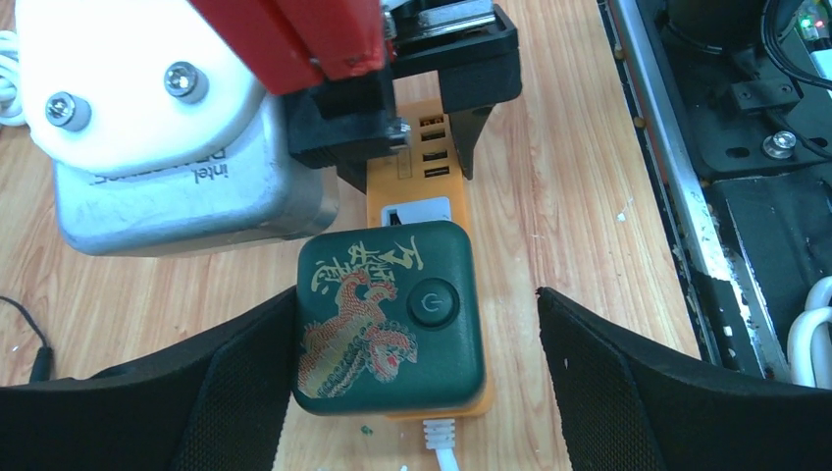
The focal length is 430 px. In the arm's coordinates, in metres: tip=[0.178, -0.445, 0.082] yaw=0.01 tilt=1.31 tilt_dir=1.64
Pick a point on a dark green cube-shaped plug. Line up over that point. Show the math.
Dark green cube-shaped plug: at (390, 357)
Where the gripper would land: (421, 292)
Offset right in the image ≈ -0.001 m
Offset up in the image ≈ -0.027 m
Image right, in the arm's axes = (cos(yaw), sin(yaw)) = (cos(0.01), sin(0.01)) = (1.000, 0.010)
Image up, in the arm's axes = (-sin(yaw), cos(yaw)) = (-0.010, 1.000)
Move = offset right · image right + offset up · image up = -0.001 · (1.000, 0.010) + (-0.027) · (-0.010, 1.000) = (-0.001, -0.027) m
Target = tip + move = (0.178, -0.445) + (-0.001, -0.027) = (0.177, -0.472) m
Distance to move = √((-0.001)² + (-0.027)²) = 0.027 m
Lined up to begin with (within 0.02 m)? 0.027 ≥ 0.02, so no
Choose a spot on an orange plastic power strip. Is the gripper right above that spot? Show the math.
Orange plastic power strip: at (417, 176)
Where the gripper would land: (421, 292)
Offset right in the image ≈ -0.009 m
Offset up in the image ≈ 0.070 m
Image right, in the arm's axes = (cos(yaw), sin(yaw)) = (cos(0.01), sin(0.01)) = (1.000, 0.010)
Image up, in the arm's axes = (-sin(yaw), cos(yaw)) = (-0.010, 1.000)
Move = offset right · image right + offset up · image up = -0.009 · (1.000, 0.010) + 0.070 · (-0.010, 1.000) = (-0.010, 0.070) m
Target = tip + move = (0.178, -0.445) + (-0.010, 0.070) = (0.168, -0.375) m
Distance to move = √((-0.010)² + 0.070²) = 0.071 m
Lined up (within 0.02 m)? 0.071 ≥ 0.02, so no
